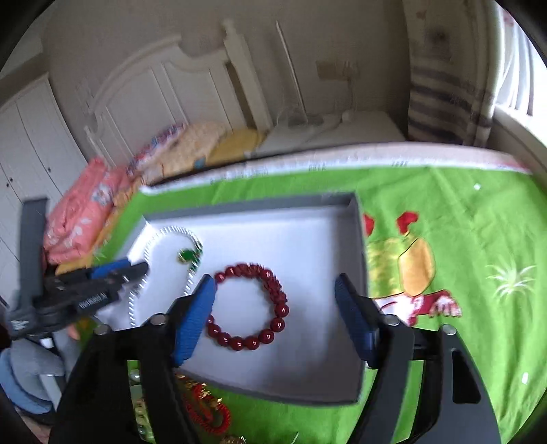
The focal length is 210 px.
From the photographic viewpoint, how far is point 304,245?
19.4 cm

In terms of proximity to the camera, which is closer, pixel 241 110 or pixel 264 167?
pixel 264 167

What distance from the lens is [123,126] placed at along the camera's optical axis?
104.3cm

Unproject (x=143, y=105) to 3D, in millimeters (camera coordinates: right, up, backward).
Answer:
(-779, 717, -913)

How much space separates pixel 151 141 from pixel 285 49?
72.3 centimetres

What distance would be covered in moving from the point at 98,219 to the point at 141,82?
2.585 ft

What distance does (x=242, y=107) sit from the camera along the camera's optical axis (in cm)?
87.5

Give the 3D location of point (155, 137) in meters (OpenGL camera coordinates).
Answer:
(-0.579, 0.429, -0.836)

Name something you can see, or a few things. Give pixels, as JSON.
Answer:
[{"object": "red bead bracelet", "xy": [251, 307]}, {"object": "green cloth", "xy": [462, 212]}]

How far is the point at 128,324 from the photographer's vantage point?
0.581ft

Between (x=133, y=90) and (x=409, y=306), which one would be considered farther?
(x=133, y=90)

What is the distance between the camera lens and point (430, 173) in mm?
212

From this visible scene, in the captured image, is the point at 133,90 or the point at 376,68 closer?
the point at 376,68

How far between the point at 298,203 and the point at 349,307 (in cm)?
13.1

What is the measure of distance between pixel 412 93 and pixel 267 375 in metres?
0.783

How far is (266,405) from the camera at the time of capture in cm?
10.6

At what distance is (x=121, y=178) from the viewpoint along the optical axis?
37.88 inches

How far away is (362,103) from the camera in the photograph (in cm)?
75.9
